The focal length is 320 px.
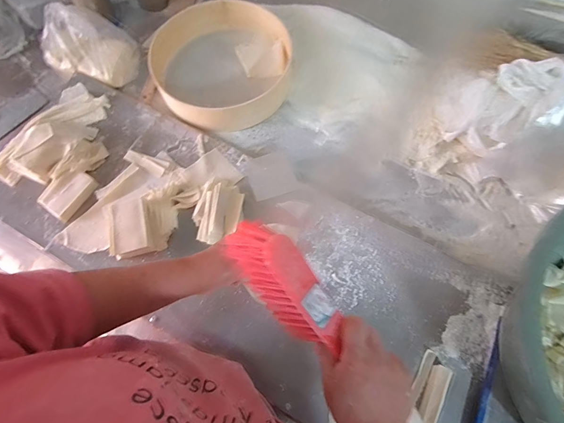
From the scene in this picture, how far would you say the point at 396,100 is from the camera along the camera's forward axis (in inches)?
27.33

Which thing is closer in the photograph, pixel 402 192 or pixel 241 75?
pixel 402 192

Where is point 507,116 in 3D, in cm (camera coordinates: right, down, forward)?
(40.2, -17.0, 58.7)

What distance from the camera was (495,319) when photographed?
533 millimetres

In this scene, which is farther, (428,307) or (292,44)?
(292,44)

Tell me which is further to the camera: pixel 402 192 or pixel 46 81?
pixel 46 81

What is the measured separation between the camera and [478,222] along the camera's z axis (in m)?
0.621

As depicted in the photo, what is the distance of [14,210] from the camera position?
592 mm

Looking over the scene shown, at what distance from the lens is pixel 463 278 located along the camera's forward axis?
555 millimetres

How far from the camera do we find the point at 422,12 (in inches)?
25.03

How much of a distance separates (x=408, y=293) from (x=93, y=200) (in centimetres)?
59.5

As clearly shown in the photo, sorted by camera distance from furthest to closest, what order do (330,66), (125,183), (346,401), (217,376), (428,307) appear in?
(330,66), (125,183), (428,307), (217,376), (346,401)

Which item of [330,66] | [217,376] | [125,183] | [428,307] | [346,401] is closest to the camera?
[346,401]

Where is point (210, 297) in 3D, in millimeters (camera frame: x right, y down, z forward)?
(-121, 144, 534)

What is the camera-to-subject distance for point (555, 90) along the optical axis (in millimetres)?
556

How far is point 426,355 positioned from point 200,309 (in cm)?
36.9

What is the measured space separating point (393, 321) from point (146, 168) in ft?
1.724

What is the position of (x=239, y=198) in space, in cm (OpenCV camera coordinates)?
(-7.9, -2.4, 59.3)

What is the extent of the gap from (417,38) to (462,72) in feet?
0.397

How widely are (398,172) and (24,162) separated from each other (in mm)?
725

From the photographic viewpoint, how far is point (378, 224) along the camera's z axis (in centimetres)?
58.4

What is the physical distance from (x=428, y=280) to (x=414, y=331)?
0.285 ft

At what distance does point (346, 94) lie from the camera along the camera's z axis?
0.708 m
